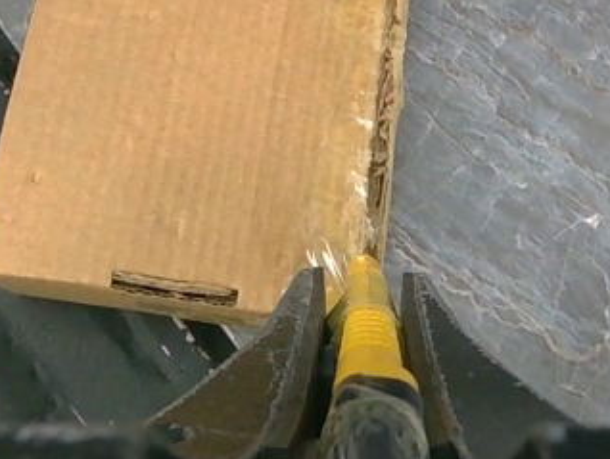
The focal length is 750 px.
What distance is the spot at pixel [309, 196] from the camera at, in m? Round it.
0.19 m.
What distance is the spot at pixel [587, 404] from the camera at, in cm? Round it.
25 cm.
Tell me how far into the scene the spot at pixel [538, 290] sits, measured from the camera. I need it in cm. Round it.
25 cm.
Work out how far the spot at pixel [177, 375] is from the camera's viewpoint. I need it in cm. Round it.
23 cm.
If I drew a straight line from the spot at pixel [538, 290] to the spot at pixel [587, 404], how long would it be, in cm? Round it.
4 cm.
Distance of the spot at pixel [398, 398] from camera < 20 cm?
Yes.
